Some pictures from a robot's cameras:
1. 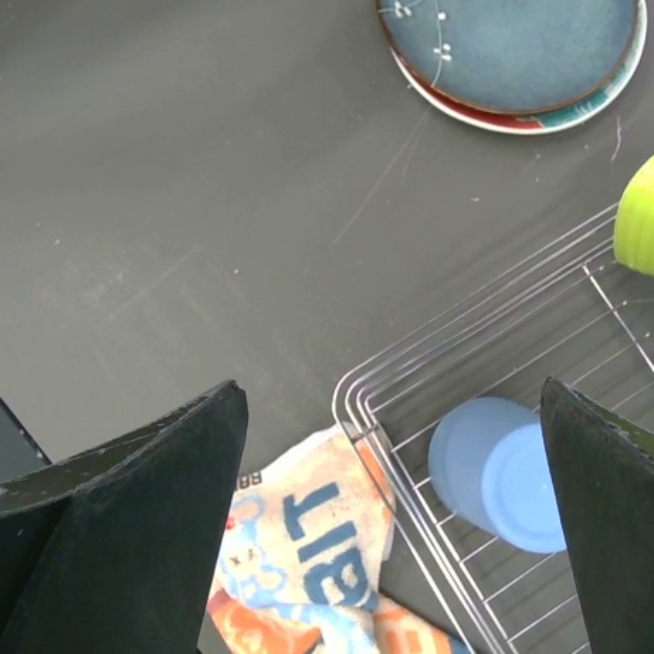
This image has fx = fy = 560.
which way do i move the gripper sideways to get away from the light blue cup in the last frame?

left

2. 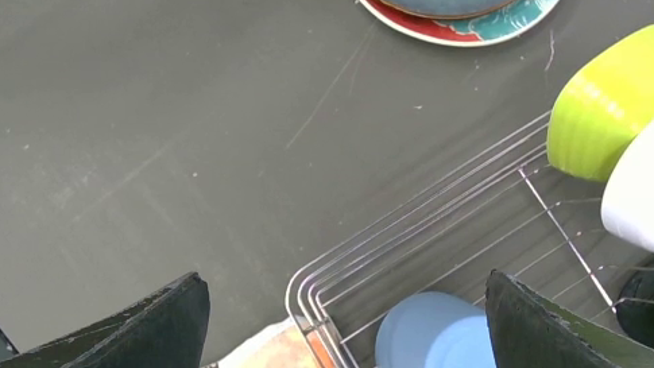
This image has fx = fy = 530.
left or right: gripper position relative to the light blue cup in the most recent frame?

left

